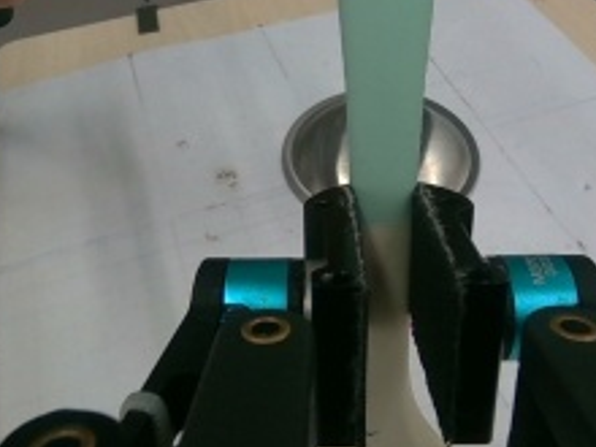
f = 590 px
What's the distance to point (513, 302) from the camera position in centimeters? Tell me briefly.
The camera is 7.4 centimeters from point (513, 302).
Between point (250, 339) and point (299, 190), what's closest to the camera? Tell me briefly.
That would be point (250, 339).
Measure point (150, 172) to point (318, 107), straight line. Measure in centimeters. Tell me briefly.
It's about 14.1 centimeters.
